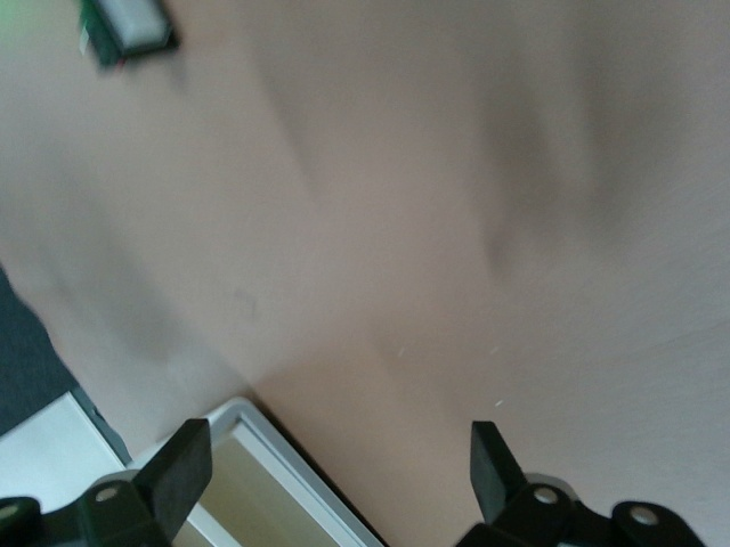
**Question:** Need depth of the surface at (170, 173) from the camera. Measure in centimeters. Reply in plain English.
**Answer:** I'd estimate 28.5 cm.

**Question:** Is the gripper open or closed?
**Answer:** The gripper is open, with a wide gap between its fingers.

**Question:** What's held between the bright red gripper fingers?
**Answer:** The fingers are black, and nothing is held between them.

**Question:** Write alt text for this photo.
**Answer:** Two black gripper fingers over a smooth beige surface, with a pale-framed object at the bottom and a small green-edged item at the top left.

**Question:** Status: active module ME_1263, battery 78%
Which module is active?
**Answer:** ME_1263

